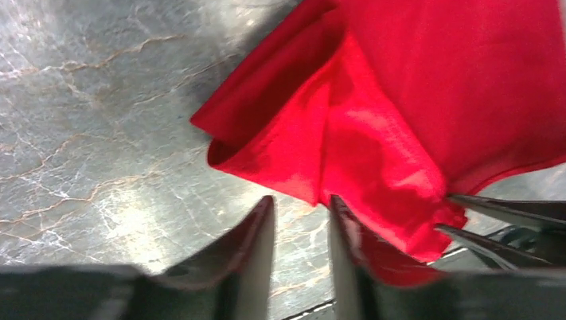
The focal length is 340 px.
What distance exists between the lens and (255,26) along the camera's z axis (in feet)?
0.439

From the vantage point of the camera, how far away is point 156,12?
4.68 inches

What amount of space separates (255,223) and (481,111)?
185mm

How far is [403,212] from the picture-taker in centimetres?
23.9

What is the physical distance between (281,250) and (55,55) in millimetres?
168

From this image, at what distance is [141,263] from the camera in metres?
0.192

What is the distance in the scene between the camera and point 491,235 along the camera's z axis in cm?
36.0

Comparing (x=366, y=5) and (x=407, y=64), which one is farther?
(x=407, y=64)

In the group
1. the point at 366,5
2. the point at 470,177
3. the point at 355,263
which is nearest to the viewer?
the point at 355,263

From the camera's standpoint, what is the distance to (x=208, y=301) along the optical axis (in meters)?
0.045

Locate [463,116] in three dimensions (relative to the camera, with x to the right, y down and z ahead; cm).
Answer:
(11.7, -2.8, 21.6)

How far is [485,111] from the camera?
219mm

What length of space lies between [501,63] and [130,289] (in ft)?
0.758

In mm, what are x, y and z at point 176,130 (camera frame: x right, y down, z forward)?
(-45, -12, 150)

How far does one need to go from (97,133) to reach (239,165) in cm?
5.8

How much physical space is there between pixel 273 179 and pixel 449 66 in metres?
0.116

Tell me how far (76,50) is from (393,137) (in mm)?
156

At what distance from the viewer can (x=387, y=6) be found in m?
0.147

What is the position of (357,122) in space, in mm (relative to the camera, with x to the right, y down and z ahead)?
(39, -20, 180)

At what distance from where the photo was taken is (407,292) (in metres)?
0.040

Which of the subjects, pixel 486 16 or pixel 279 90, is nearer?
pixel 279 90

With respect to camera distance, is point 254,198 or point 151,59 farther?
point 254,198

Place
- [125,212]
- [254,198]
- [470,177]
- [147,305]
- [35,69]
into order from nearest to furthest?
[147,305] → [35,69] → [125,212] → [254,198] → [470,177]
